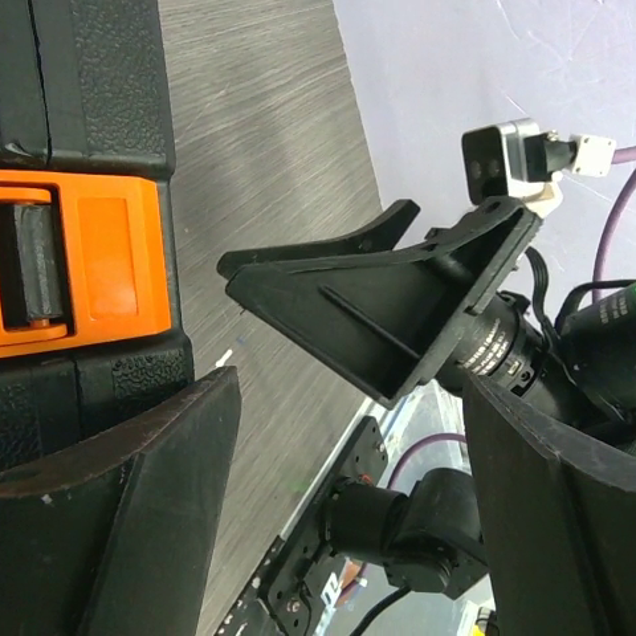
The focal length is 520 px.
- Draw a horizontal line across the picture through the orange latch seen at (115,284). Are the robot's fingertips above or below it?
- The robot's fingertips appear below the orange latch seen at (115,284) in the picture.
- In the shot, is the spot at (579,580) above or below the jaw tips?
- In the shot, the spot at (579,580) is below the jaw tips.
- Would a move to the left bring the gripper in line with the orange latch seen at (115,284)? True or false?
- true
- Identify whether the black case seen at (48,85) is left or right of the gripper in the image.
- Easy: left.
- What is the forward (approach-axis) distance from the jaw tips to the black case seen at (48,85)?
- About 1.9 cm, forward only.
